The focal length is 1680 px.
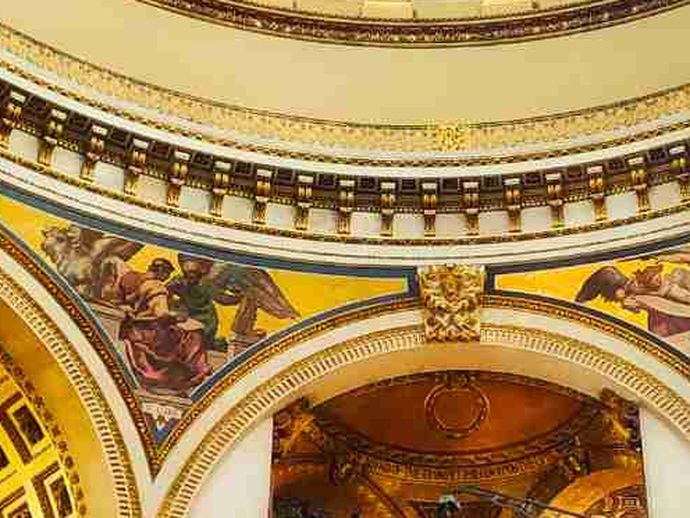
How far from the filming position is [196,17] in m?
24.4

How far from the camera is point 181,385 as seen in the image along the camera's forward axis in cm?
2130

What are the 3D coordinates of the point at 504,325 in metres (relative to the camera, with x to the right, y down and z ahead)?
(2.08, 0.86, 21.84)

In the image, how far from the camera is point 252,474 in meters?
20.8

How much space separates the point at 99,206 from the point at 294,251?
257 centimetres

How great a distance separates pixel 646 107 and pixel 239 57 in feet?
19.0

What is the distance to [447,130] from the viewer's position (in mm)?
23549

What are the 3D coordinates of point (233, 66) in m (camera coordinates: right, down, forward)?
(-1.58, -2.72, 24.13)

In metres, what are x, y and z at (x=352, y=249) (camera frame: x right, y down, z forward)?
(0.10, -0.12, 22.35)

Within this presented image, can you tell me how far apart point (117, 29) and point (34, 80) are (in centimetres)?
254

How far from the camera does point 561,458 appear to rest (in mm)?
23168

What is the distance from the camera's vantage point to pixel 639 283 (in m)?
21.6

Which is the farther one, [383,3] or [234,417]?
[383,3]

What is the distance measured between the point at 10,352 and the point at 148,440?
81.2 inches

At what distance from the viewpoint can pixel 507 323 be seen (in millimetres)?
21826

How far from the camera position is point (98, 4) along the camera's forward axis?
78.3 ft

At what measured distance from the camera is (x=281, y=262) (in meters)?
22.1

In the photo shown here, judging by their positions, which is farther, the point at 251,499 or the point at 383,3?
the point at 383,3

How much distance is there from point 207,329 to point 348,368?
1876 mm

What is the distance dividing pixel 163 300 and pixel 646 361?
6209mm
